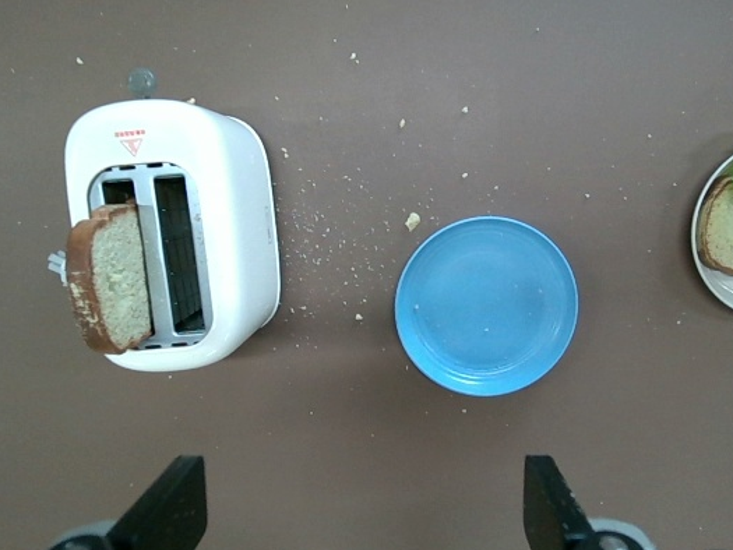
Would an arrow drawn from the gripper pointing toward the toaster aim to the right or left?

left

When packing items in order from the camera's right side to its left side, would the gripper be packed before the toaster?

yes

